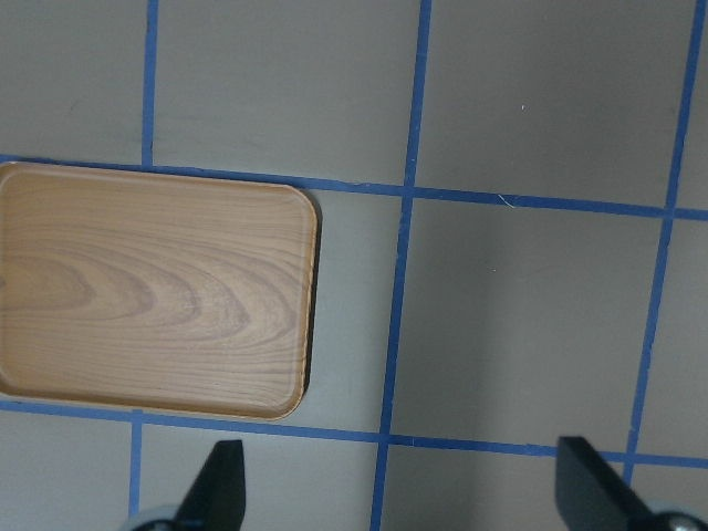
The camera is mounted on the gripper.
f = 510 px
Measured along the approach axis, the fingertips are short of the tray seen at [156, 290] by 328 mm.
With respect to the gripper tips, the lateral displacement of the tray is 205 mm left.
